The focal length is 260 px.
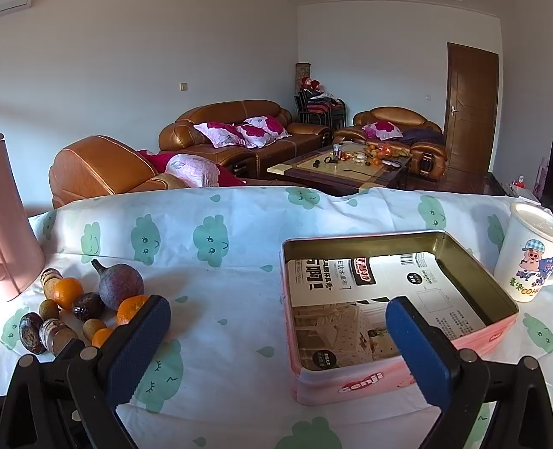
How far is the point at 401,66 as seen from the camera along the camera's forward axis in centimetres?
321.6

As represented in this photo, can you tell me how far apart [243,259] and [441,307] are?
0.223 m

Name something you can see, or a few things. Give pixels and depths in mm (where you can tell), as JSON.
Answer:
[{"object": "pink tin box", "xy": [398, 381], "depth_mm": 142}, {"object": "white cartoon mug", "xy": [535, 253]}]

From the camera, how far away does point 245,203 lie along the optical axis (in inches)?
12.22

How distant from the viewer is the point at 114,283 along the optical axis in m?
0.205

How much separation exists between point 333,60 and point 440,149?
237.5 centimetres

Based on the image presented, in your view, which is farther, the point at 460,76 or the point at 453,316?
the point at 460,76

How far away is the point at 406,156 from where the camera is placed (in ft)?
6.854

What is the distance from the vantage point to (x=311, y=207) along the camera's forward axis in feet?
0.980

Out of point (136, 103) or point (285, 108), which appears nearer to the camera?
point (136, 103)

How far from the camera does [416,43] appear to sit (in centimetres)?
290.0

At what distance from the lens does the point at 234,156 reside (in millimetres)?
2059

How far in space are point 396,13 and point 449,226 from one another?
4539 mm

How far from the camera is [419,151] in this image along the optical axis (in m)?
2.762

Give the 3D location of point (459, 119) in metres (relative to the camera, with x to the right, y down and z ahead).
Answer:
(2.850, -1.634, 3.098)

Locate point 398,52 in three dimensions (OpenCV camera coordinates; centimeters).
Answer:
(192.5, -271.6, 313.3)

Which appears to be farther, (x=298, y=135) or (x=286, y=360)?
(x=298, y=135)

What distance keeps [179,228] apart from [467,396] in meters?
0.312
